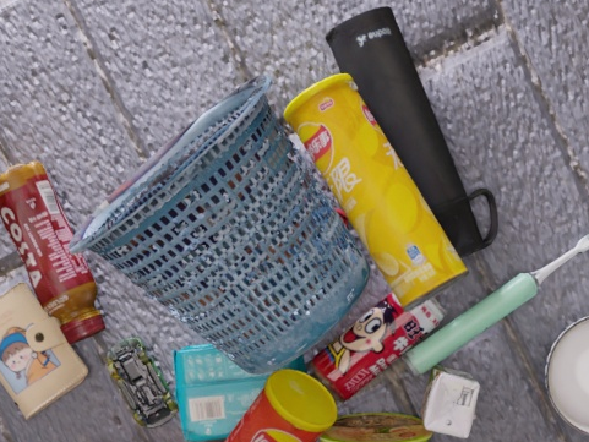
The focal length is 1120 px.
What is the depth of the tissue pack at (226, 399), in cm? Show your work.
Edge pixels: (209, 344), (209, 441)
Actual span parallel to the image plane ≈ 9.4 cm
Span in the image = 441 - 344 = 97 px
Depth = focal length × actual span / span in the image = 1120 × 9.4 / 97 = 108.5 cm
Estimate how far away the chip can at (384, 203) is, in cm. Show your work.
Edge pixels: (311, 86), (435, 290)
Actual span parallel to the image plane ≈ 21.6 cm
Span in the image = √((435 - 311)² + (290 - 86)²) = 239 px
Depth = focal length × actual span / span in the image = 1120 × 21.6 / 239 = 101.2 cm
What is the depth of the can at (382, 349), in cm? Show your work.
Edge pixels: (326, 386), (432, 299)
Actual span parallel to the image plane ≈ 13.1 cm
Span in the image = √((432 - 326)² + (386 - 299)²) = 137 px
Depth = focal length × actual span / span in the image = 1120 × 13.1 / 137 = 107.1 cm
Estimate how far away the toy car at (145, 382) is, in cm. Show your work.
Edge pixels: (120, 342), (163, 423)
Actual span parallel to the image plane ≈ 9.0 cm
Span in the image = √((163 - 120)² + (423 - 342)²) = 92 px
Depth = focal length × actual span / span in the image = 1120 × 9.0 / 92 = 109.6 cm
